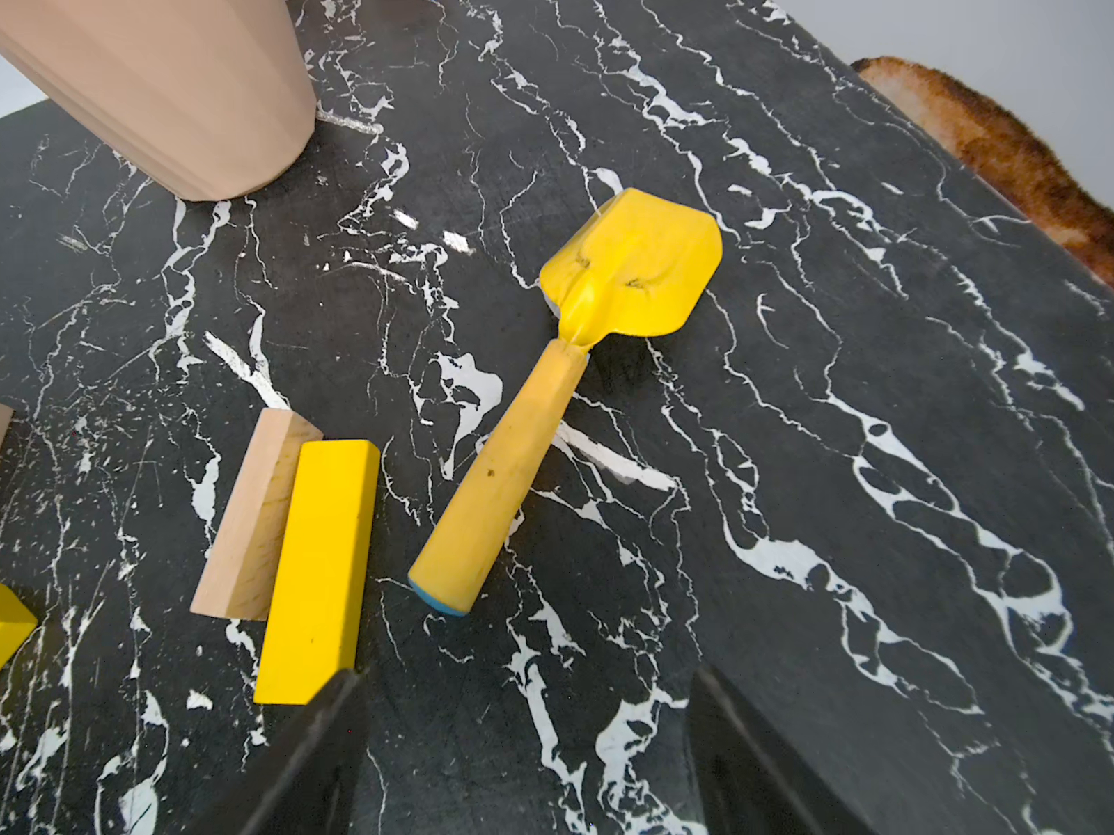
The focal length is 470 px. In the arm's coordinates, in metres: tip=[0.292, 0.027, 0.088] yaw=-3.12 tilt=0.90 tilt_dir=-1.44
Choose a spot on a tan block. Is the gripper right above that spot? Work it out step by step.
Tan block: pixel (234, 593)
Going straight down, the gripper lands at: (561, 673)
Error right in the image ≈ -0.116 m
Error up in the image ≈ 0.023 m
Image right, in the arm's axes = (cos(yaw), sin(yaw)) = (cos(-3.12), sin(-3.12)) = (-1.000, -0.022)
Image up, in the arm's axes = (-sin(yaw), cos(yaw)) = (0.022, -1.000)
Move = error right * image right + error up * image up = -0.116 * (-1.000, -0.022) + 0.023 * (0.022, -1.000) = (0.117, -0.020) m
Goal = tip + move = (0.292, 0.027) + (0.117, -0.020) = (0.409, 0.007) m
Length of the move = sqrt(0.117^2 + (-0.020)^2) = 0.119 m
Lined up (within 0.02 m)? 0.119 >= 0.02, so no
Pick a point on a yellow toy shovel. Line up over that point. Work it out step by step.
Yellow toy shovel: pixel (629, 273)
Going straight down, the gripper lands at: (561, 673)
Error right in the image ≈ 0.033 m
Error up in the image ≈ 0.136 m
Image right, in the arm's axes = (cos(yaw), sin(yaw)) = (cos(-3.12), sin(-3.12)) = (-1.000, -0.022)
Image up, in the arm's axes = (-sin(yaw), cos(yaw)) = (0.022, -1.000)
Move = error right * image right + error up * image up = 0.033 * (-1.000, -0.022) + 0.136 * (0.022, -1.000) = (-0.030, -0.137) m
Goal = tip + move = (0.292, 0.027) + (-0.030, -0.137) = (0.262, -0.110) m
Length of the move = sqrt((-0.030)^2 + (-0.137)^2) = 0.140 m
Lined up to begin with (within 0.02 m)? 0.140 >= 0.02, so no
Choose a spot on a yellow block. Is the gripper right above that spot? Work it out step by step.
Yellow block: pixel (308, 650)
Going straight down, the gripper lands at: (561, 673)
Error right in the image ≈ -0.088 m
Error up in the image ≈ 0.006 m
Image right, in the arm's axes = (cos(yaw), sin(yaw)) = (cos(-3.12), sin(-3.12)) = (-1.000, -0.022)
Image up, in the arm's axes = (-sin(yaw), cos(yaw)) = (0.022, -1.000)
Move = error right * image right + error up * image up = -0.088 * (-1.000, -0.022) + 0.006 * (0.022, -1.000) = (0.088, -0.004) m
Goal = tip + move = (0.292, 0.027) + (0.088, -0.004) = (0.380, 0.023) m
Length of the move = sqrt(0.088^2 + (-0.004)^2) = 0.088 m
Lined up (within 0.02 m)? 0.088 >= 0.02, so no
